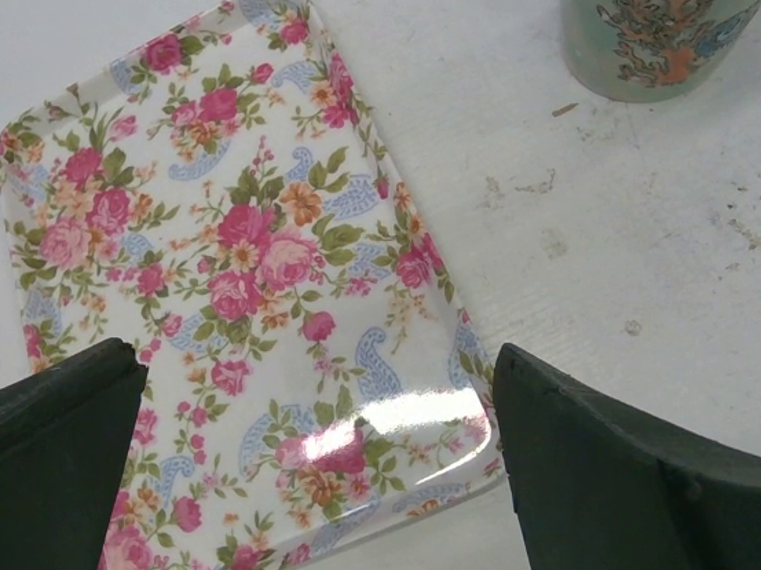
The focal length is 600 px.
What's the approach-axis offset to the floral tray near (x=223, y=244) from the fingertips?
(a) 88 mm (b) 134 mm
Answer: b
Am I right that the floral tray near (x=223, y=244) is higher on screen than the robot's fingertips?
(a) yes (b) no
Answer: a
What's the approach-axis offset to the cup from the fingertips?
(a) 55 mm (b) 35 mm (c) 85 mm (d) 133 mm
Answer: d
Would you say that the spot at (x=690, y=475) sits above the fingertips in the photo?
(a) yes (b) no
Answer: b
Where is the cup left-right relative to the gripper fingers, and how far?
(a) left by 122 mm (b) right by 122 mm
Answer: b
